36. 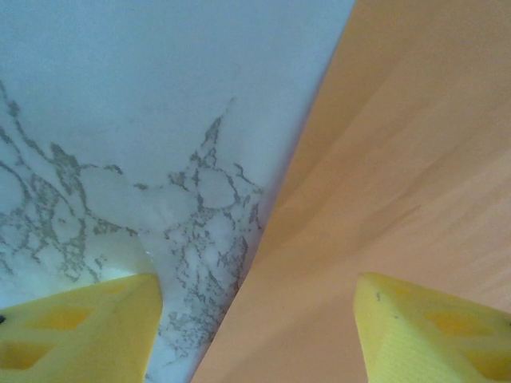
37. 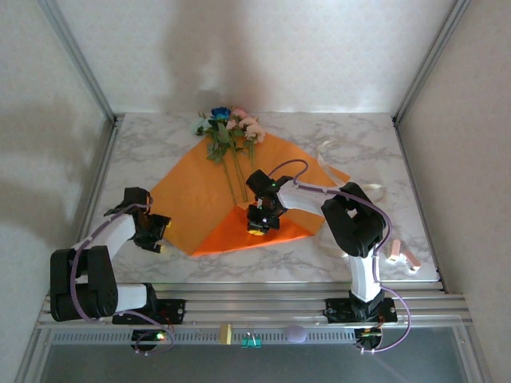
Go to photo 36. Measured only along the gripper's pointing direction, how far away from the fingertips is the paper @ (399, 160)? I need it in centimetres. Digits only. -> 1.2
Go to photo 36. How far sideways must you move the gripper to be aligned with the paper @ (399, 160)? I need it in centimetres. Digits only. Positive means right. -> +3.9
